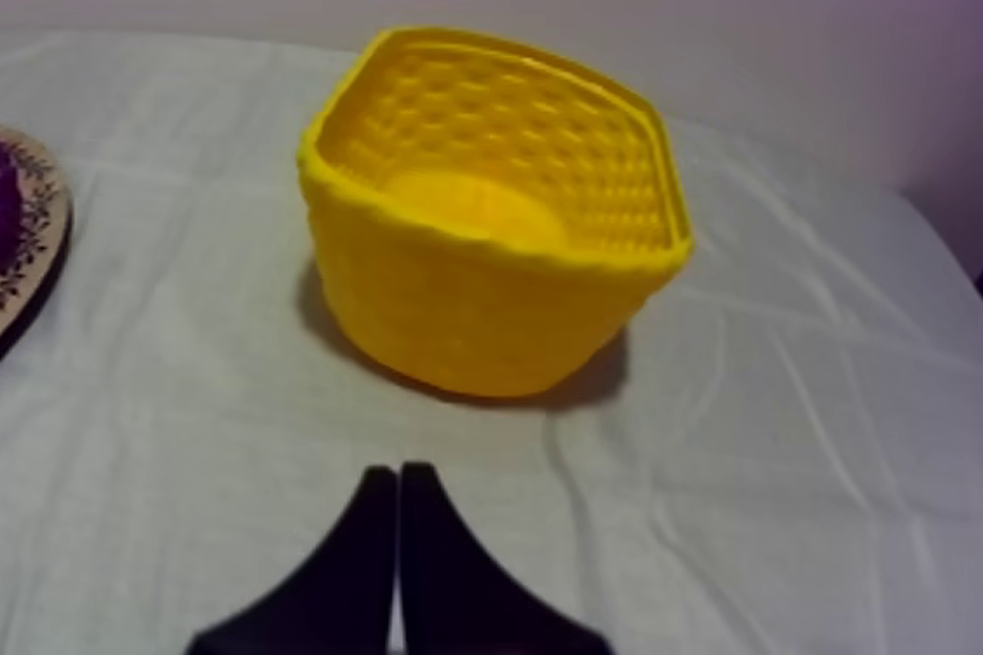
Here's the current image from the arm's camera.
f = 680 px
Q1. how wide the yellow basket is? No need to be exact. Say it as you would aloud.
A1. Six inches.

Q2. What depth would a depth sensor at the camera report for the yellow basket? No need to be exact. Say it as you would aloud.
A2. Ten inches.

